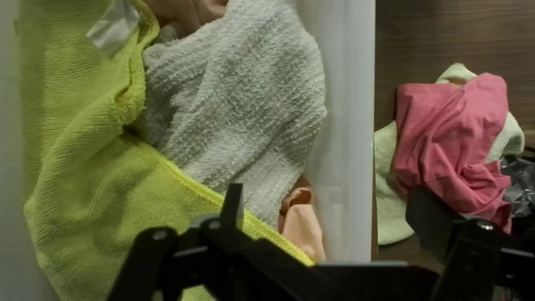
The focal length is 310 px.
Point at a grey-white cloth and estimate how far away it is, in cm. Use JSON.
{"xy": [233, 117], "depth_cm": 19.4}
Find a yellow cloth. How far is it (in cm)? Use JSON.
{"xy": [106, 190], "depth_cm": 18.5}
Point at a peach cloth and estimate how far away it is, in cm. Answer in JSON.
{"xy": [299, 228], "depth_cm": 21.8}
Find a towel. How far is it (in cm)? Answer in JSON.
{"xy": [394, 230], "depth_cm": 54.2}
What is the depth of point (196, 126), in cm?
18.5
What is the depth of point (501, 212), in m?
0.526
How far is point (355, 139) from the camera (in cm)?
17.2
